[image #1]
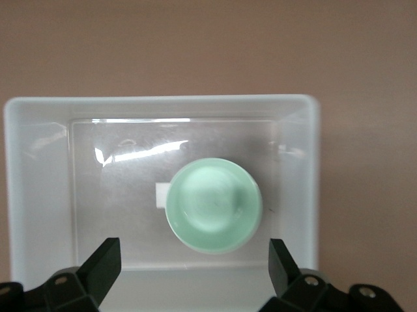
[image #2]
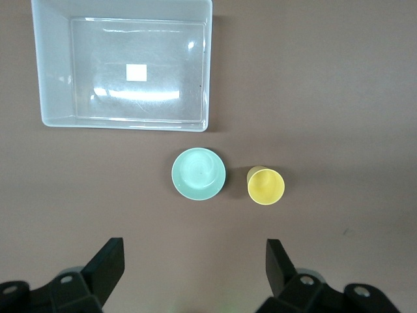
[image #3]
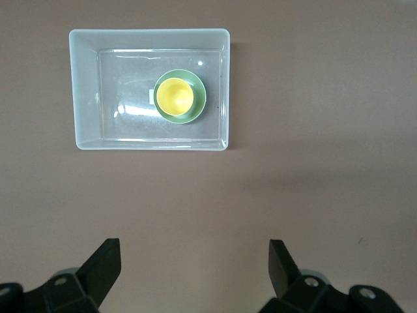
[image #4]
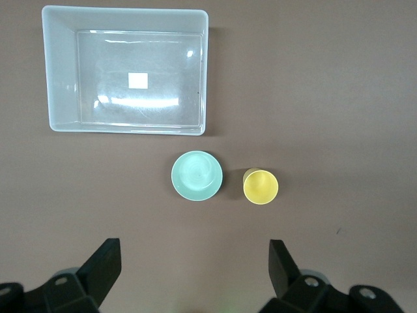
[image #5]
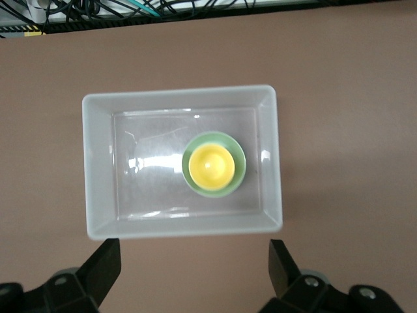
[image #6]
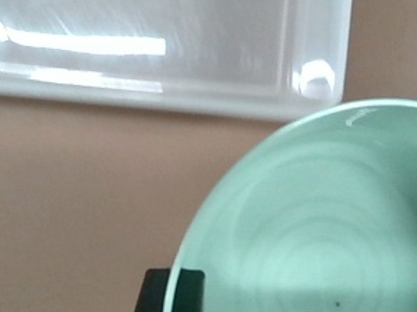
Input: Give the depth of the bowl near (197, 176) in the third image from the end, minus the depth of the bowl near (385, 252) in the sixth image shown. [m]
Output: 0.440 metres
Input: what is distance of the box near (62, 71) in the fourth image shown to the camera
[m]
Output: around 0.541 metres
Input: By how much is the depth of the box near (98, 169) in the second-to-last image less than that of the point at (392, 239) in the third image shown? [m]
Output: 0.203 metres
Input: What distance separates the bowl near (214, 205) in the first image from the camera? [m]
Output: around 0.365 metres
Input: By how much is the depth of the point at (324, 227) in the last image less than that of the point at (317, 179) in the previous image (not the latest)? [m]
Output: 0.321 metres
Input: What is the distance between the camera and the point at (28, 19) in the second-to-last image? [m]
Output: around 0.517 metres
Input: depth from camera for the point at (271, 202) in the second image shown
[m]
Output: around 0.531 metres
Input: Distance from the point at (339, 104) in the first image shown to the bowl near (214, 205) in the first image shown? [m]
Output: around 0.231 metres
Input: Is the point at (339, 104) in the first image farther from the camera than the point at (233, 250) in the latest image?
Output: yes
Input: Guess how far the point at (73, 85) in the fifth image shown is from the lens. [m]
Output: around 0.511 metres
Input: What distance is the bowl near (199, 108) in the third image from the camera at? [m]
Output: around 0.553 metres
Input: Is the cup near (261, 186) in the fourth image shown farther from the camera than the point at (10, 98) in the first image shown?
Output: yes
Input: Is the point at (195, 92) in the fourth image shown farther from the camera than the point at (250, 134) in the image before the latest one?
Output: yes
